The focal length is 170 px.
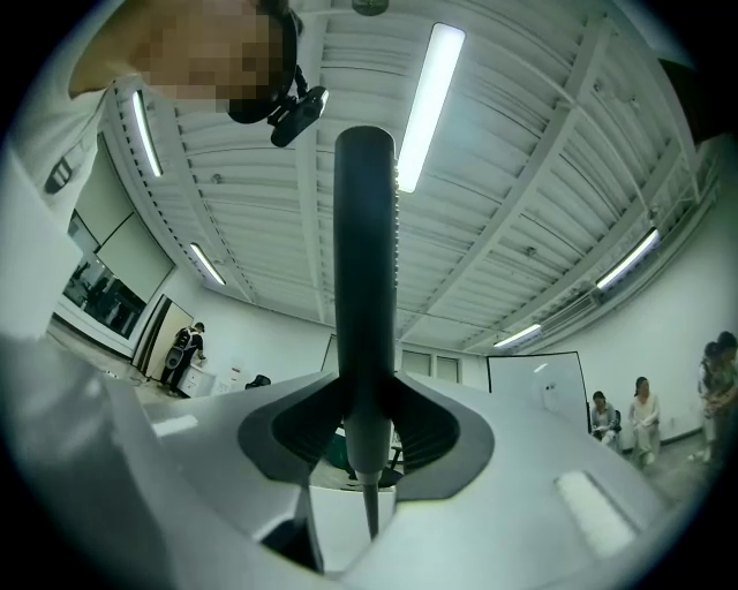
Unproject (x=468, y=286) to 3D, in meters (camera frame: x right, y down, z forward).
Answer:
(1.496, -0.056, 2.460)

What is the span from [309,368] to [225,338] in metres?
2.249

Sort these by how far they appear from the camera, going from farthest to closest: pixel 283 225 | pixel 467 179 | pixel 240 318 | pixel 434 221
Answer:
1. pixel 240 318
2. pixel 283 225
3. pixel 434 221
4. pixel 467 179

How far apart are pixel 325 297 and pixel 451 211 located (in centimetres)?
264.4

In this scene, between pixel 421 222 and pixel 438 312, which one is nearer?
pixel 421 222

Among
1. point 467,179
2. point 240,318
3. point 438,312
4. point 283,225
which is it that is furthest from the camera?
point 240,318

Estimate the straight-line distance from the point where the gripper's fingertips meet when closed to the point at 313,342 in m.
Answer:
4.240

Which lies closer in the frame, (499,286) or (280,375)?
(499,286)

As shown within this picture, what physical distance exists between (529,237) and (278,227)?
320.8 centimetres

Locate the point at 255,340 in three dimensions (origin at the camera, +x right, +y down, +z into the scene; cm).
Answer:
(-273.7, 120.3, 363.1)

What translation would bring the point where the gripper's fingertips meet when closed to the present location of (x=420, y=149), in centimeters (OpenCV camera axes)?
(34.1, -100.0, 85.6)

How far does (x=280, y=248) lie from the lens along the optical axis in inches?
98.27

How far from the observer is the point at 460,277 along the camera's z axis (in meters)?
2.071

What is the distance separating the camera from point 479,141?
3.391 ft

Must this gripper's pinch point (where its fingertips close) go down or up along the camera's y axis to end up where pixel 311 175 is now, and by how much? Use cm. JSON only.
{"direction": "up", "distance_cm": 115.8}

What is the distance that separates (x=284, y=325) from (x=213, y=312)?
208.2 centimetres

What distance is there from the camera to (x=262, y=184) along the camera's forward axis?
1646 mm

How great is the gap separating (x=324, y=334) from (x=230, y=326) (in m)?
2.454

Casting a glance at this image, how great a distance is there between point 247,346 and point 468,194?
491.2 centimetres

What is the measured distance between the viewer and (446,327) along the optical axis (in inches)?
142.88

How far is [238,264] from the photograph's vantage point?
3039 mm

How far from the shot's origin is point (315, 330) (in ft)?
13.490

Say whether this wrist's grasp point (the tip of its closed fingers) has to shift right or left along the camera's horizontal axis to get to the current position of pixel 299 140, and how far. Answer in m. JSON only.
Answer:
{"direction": "left", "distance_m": 0.585}

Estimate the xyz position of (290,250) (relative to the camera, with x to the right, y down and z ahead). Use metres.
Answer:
(-1.235, -0.605, 2.506)

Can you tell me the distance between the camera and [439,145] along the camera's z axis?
1.156 m

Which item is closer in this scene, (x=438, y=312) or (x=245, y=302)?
(x=438, y=312)

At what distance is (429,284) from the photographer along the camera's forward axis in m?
2.573
